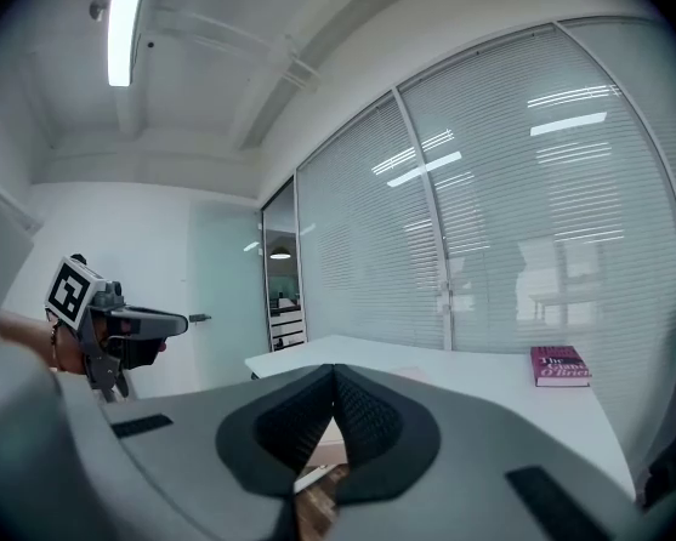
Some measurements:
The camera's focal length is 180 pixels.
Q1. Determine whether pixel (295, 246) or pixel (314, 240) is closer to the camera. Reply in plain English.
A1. Looks like pixel (314, 240).

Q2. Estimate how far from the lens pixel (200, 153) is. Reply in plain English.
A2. Around 1859 millimeters.

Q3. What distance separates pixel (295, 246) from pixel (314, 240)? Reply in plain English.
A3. My estimate is 366 millimeters.

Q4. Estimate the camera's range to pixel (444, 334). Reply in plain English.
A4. Estimated at 704 millimeters.

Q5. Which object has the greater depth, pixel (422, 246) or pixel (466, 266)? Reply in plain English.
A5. pixel (422, 246)

